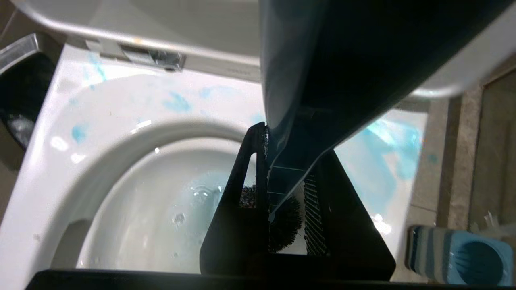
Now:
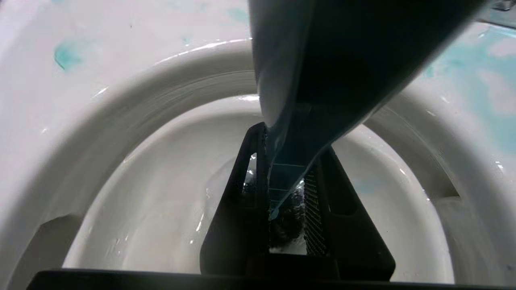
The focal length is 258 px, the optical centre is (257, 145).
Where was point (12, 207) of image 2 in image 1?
[51, 215]
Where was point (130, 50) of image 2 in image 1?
[111, 127]
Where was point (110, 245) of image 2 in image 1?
[109, 241]
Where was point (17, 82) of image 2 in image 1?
[53, 149]
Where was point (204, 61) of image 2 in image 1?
[155, 127]
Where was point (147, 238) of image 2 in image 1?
[134, 236]
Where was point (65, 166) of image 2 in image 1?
[78, 192]
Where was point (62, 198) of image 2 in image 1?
[77, 210]
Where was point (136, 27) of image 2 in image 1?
[113, 115]
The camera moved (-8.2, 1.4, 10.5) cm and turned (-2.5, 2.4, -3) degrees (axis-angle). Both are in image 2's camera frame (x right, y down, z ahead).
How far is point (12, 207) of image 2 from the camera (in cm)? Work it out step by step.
In image 1: (51, 215)
Lens distortion: small
Corrected for the turn = (51, 215) rotated by (2.5, -2.4, 3) degrees = (32, 194)
Parallax in x = 32 - 12 = 20 px
Pixels from centre = 32 - 257 = -225 px
Depth = (focal length * move right - pixels from centre * move ahead) / parallax = (258 * (-8.2) - (-225) * 10.5) / 20 = (-2115.6 - (-2362.5)) / 20 = 246.9 / 20 = 12.3 cm
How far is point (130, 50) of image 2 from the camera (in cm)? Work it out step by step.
In image 1: (111, 127)
Lens distortion: small
Corrected for the turn = (111, 127) rotated by (2.5, -2.4, 3) degrees = (97, 107)
Parallax in y = 107 - 50 = 57 px
Pixels from centre = 107 - 145 = -38 px
Depth = (focal length * move down - pixels from centre * move ahead) / parallax = (258 * 1.4 - (-38) * 10.5) / 57 = (361.2 - (-399)) / 57 = 760.2 / 57 = 13.3 cm
